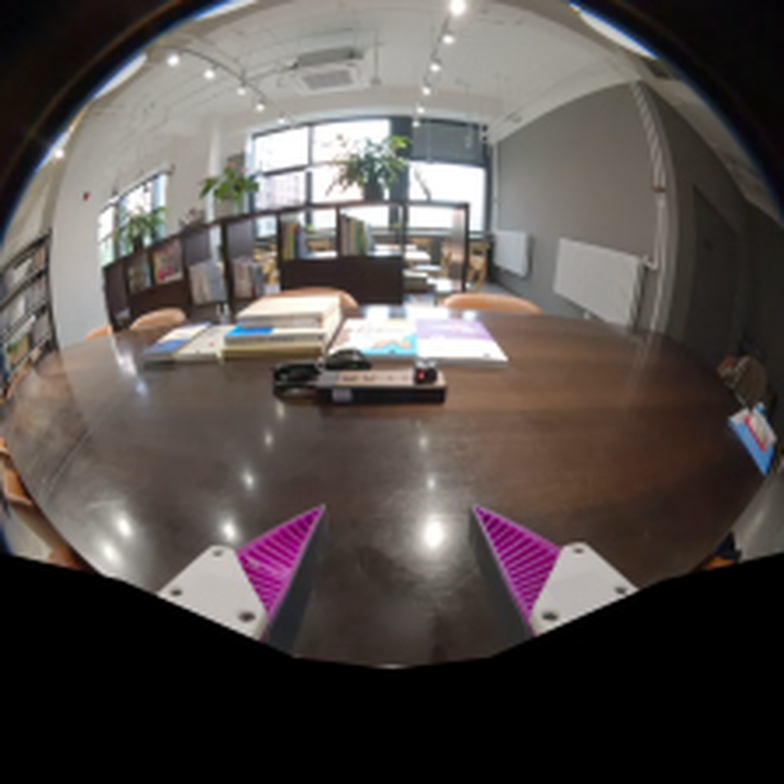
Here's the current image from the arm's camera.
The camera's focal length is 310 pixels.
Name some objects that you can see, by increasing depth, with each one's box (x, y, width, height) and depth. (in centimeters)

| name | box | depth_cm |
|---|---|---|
| power strip | [315, 371, 133, 31] | 50.6 |
| colorful flat book | [238, 294, 102, 35] | 69.0 |
| stacked book | [220, 298, 120, 59] | 70.0 |
| colorful flat book | [416, 318, 92, 46] | 71.7 |
| colorful flat book | [175, 326, 59, 34] | 73.1 |
| colorful flat book | [329, 318, 87, 42] | 74.6 |
| colorful flat book | [140, 322, 70, 42] | 74.7 |
| wooden chair | [444, 294, 98, 21] | 110.0 |
| wooden chair | [130, 308, 56, 24] | 110.8 |
| green potted plant | [326, 136, 84, 64] | 152.3 |
| green potted plant | [200, 164, 59, 50] | 162.4 |
| white radiator | [553, 238, 95, 88] | 232.6 |
| white radiator | [494, 231, 34, 45] | 475.8 |

